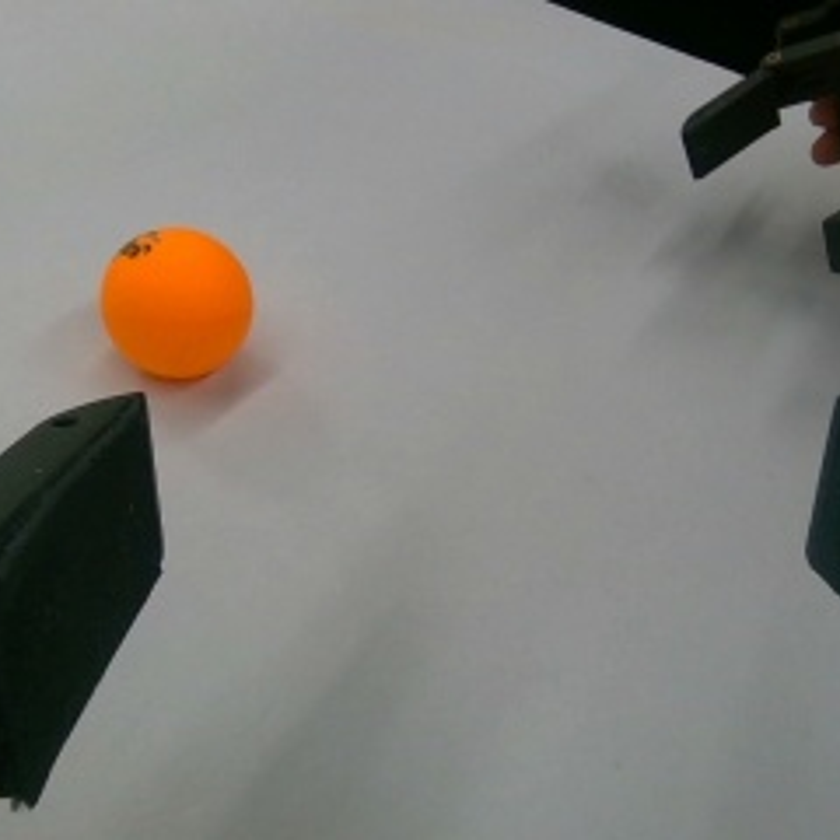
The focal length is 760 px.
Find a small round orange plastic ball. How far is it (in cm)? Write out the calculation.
Location: (176, 288)
Edges: (103, 302), (250, 302)
Apparent span = 250 - 103 = 147 px
Physical span ~ 3.7 cm
Depth = focal length * physical span / apparent span = 760 * 3.7 / 147 = 19.1 cm
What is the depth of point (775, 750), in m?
0.17
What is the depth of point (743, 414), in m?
0.25
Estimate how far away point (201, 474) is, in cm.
19.5
